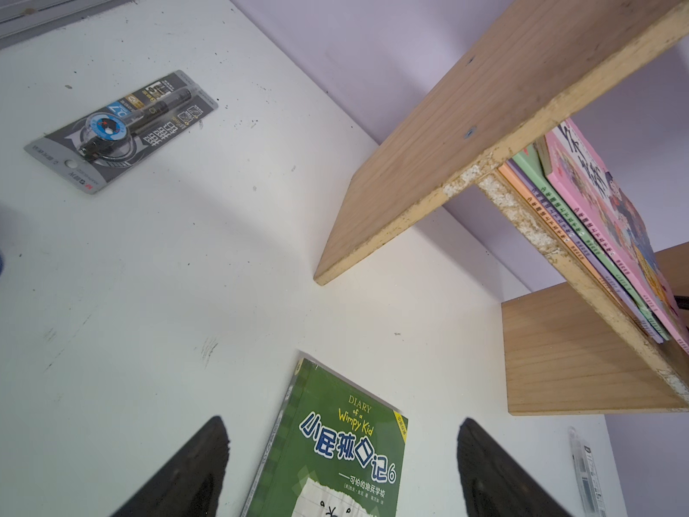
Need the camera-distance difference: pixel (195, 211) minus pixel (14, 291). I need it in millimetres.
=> Along the depth axis, pixel (195, 211) lies beyond pixel (14, 291) by 97 mm.
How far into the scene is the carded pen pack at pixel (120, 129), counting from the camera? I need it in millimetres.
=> The image puts the carded pen pack at pixel (120, 129) at a depth of 264 mm.
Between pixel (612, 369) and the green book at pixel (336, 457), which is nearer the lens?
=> Of the green book at pixel (336, 457) and pixel (612, 369), the lower depth value goes to the green book at pixel (336, 457).
